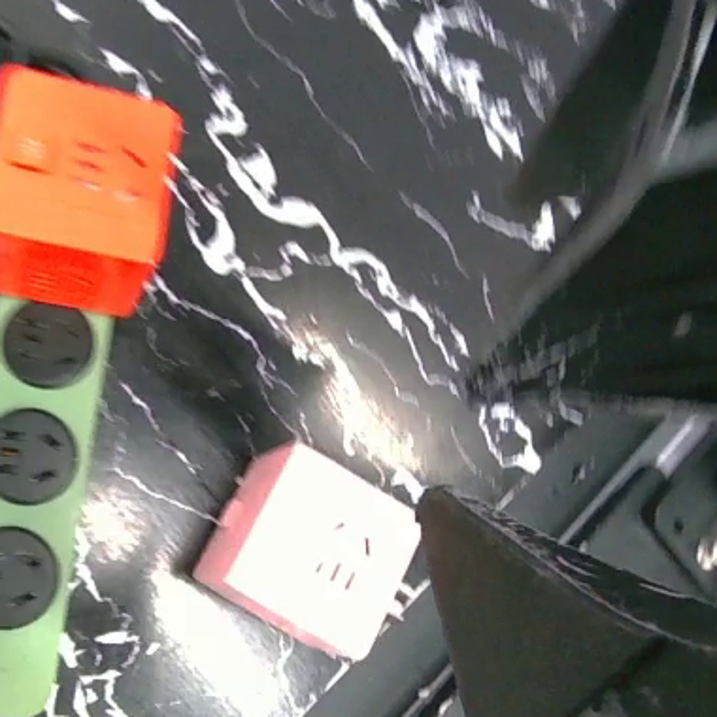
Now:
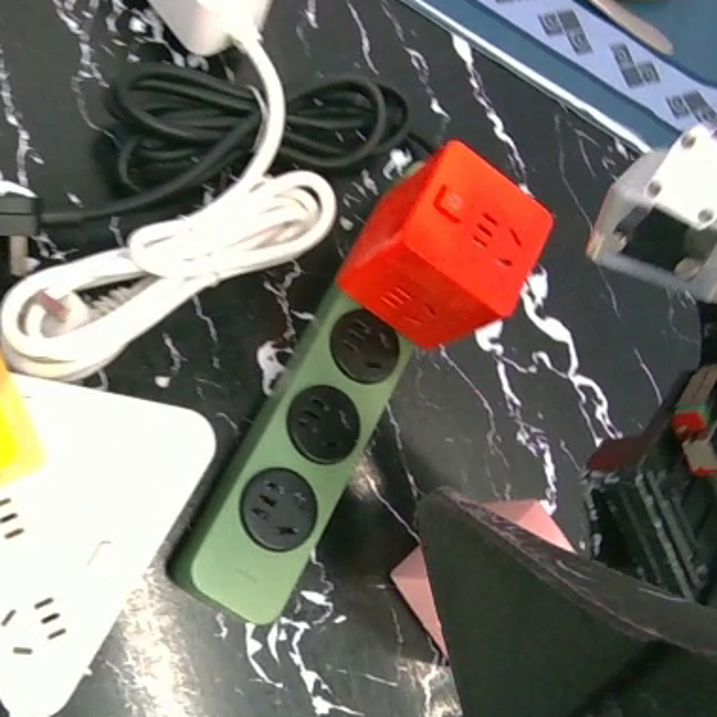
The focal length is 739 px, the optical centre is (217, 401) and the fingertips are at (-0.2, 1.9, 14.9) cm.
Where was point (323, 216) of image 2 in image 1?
out of view
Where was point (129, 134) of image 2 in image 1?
out of view
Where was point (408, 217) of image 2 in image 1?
out of view
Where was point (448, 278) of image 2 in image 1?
[62, 245]
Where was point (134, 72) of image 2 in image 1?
out of view
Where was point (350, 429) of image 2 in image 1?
[62, 447]
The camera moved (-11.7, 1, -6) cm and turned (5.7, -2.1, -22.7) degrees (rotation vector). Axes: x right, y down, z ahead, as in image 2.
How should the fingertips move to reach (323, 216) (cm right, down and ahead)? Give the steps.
Match in image 1: out of view, so can't triangulate
Depth ≈ 36.2 cm
Right of the camera = (x − centre x) × depth ÷ focal length = (323 − 217) × 36.2 ÷ 739 = 5.2 cm
Down from the camera = (y − centre y) × depth ÷ focal length = (216 − 401) × 36.2 ÷ 739 = -9.1 cm
Offset = (right, down, depth) − fingertips = (5.2, -9.1, 36.2) − (-0.2, 1.9, 14.9) = (5.4, -11.0, 21.3) cm
If I closed now, would that point be between the fingertips? no
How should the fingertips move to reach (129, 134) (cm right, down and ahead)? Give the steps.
Match in image 1: out of view, so can't triangulate
Depth ≈ 35.0 cm
Right of the camera = (x − centre x) × depth ÷ focal length = (129 − 217) × 35.0 ÷ 739 = -4.2 cm
Down from the camera = (y − centre y) × depth ÷ focal length = (134 − 401) × 35.0 ÷ 739 = -12.6 cm
Offset = (right, down, depth) − fingertips = (-4.2, -12.6, 35.0) − (-0.2, 1.9, 14.9) = (-4.0, -14.5, 20.1) cm
If I closed now, would that point be between the fingertips? no
